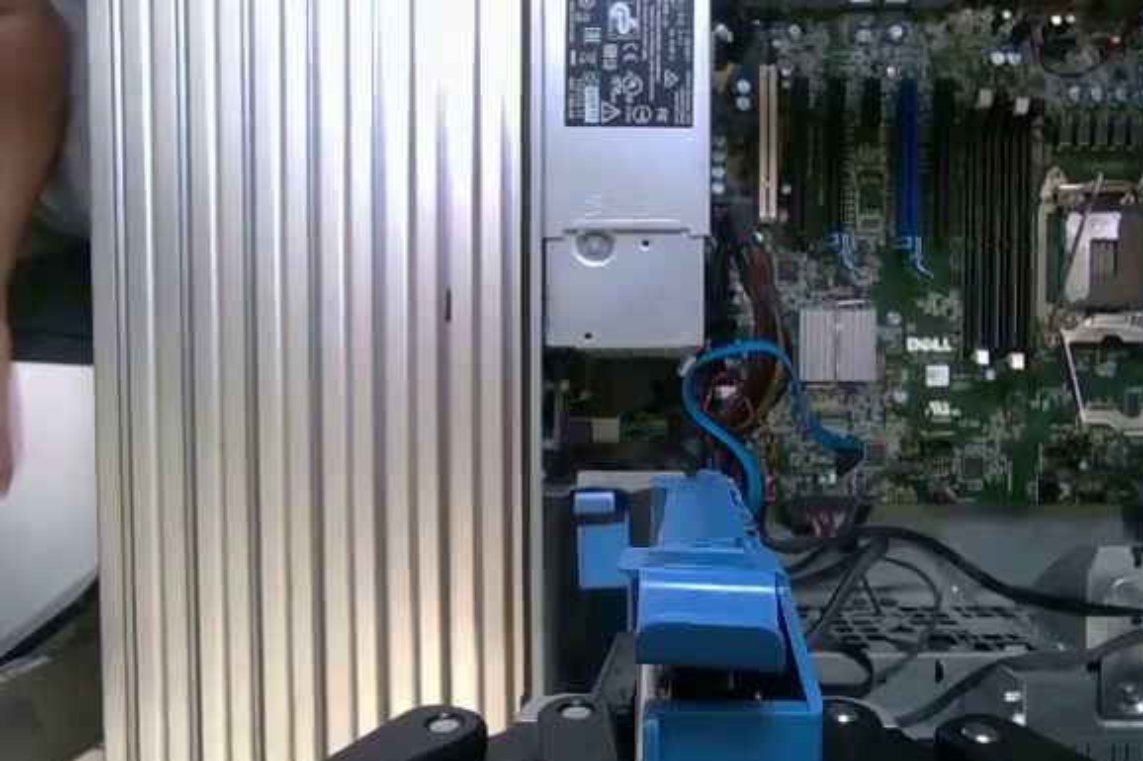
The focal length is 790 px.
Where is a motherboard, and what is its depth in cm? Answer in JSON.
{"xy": [1009, 202], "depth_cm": 44.7}
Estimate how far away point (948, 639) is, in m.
0.402
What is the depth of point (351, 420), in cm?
46.7
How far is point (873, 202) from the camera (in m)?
0.446
